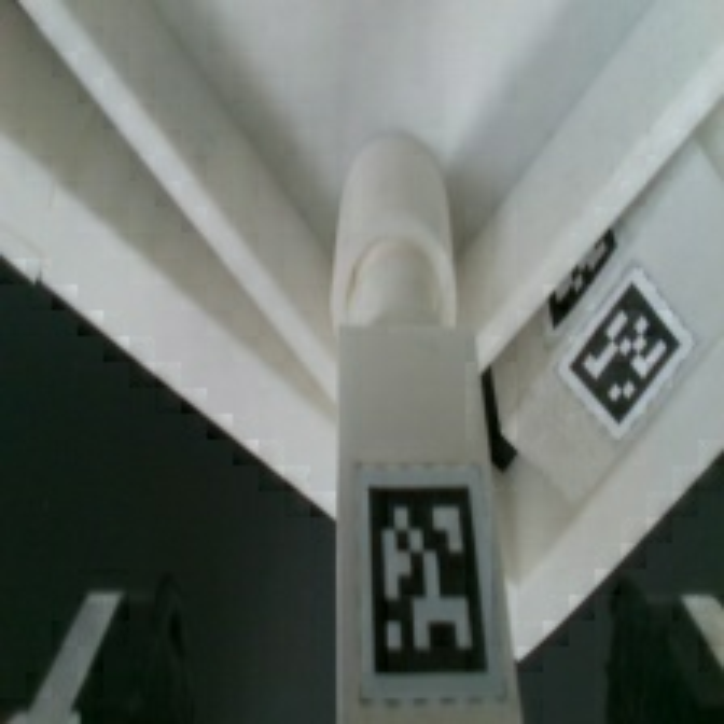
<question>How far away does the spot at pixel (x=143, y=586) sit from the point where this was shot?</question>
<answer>about 229 mm</answer>
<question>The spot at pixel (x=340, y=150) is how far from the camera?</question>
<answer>about 144 mm</answer>
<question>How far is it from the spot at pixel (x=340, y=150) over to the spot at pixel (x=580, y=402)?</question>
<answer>about 78 mm</answer>
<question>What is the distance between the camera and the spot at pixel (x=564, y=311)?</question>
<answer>about 138 mm</answer>
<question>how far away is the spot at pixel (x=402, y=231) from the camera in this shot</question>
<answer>about 123 mm</answer>
